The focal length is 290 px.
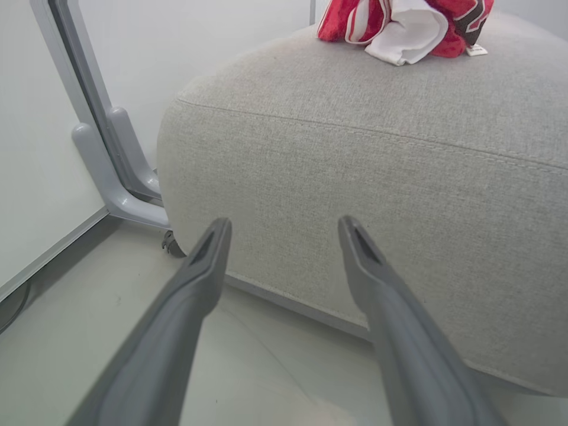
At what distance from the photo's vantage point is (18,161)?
412 millimetres

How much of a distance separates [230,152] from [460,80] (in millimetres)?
218

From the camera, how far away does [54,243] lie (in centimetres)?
49.4

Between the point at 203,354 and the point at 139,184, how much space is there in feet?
1.250

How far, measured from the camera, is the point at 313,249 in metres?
0.286

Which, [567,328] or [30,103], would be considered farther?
[30,103]

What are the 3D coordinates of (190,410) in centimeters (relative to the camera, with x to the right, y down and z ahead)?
(-12.1, 25.6, 37.4)

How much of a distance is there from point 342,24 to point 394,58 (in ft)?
0.322

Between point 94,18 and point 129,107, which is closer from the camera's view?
point 94,18

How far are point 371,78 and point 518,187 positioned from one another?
0.151m

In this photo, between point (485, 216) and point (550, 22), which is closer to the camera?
point (485, 216)

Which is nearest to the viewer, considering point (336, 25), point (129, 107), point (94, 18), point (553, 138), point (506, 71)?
point (553, 138)

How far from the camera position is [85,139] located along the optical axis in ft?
1.621

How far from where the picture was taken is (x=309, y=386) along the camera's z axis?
15.45 inches

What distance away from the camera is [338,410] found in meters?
0.370

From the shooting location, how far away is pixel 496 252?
207 millimetres

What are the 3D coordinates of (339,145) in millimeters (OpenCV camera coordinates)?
(46, -56, 236)

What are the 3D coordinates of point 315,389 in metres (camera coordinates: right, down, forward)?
(0.043, 0.237, 0.389)

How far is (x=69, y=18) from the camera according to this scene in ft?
1.389

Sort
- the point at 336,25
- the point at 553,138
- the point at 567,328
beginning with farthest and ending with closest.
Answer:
1. the point at 336,25
2. the point at 567,328
3. the point at 553,138

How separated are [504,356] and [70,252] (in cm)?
71.7

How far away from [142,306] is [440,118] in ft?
1.670

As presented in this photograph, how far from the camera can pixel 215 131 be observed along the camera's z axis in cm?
28.4
